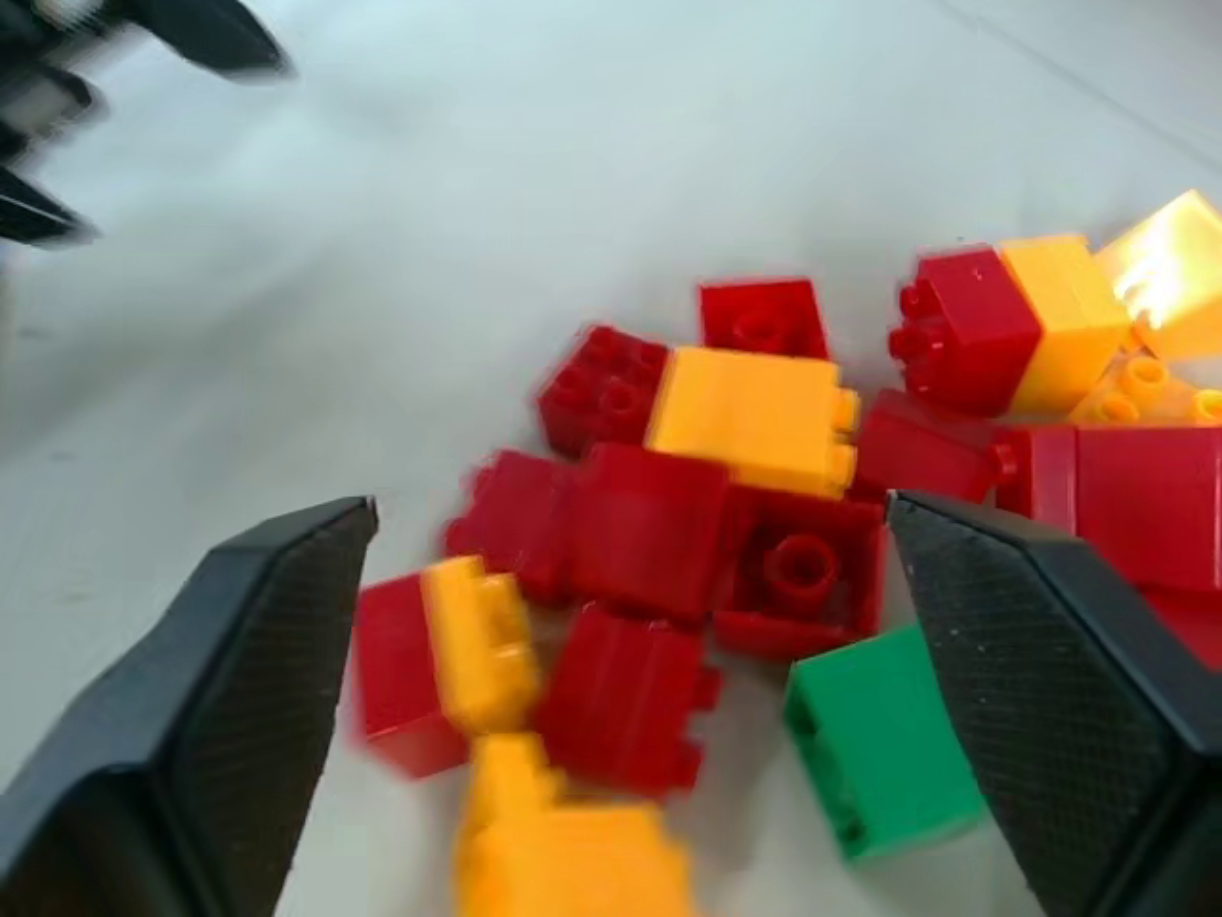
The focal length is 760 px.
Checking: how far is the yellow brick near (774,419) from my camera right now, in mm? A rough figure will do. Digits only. 158
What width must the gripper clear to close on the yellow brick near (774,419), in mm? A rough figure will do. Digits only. 41
